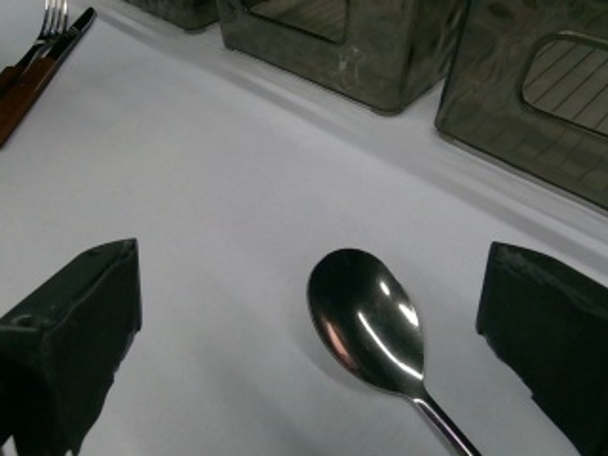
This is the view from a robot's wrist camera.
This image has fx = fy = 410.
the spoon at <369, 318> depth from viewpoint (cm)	13.9
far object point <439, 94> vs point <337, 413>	point <439, 94>
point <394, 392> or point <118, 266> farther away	point <394, 392>
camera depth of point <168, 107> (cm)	24.8
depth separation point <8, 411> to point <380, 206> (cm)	13.2
